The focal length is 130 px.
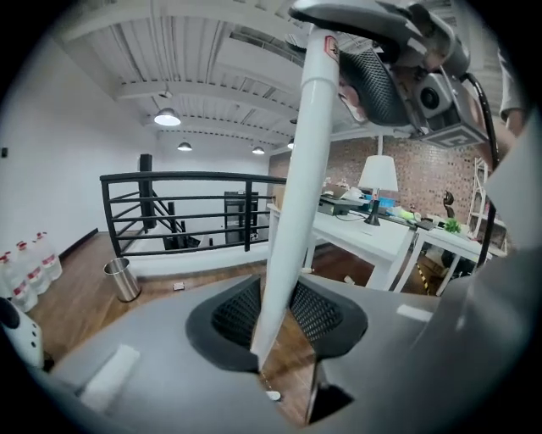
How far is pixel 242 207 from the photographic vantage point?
22.422 feet

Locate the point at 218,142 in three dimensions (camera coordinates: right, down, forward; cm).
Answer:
(-246.0, -330.3, 525.1)

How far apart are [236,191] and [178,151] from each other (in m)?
3.31

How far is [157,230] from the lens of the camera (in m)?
1.73

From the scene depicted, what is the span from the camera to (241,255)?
1399 mm

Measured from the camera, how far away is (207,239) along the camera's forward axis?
472.0 cm

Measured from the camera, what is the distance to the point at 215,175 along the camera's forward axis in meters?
1.08

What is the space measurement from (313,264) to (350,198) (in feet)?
2.88

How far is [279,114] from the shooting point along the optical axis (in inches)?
106.30

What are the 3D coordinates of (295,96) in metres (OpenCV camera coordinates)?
(0.535, -2.711, 2.302)

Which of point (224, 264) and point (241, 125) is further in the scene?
point (241, 125)

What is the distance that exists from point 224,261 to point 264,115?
4.15 metres

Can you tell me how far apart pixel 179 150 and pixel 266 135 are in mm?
3837

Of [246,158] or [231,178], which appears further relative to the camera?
[246,158]

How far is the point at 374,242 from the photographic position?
37.4 centimetres

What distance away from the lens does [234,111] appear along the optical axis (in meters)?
3.13
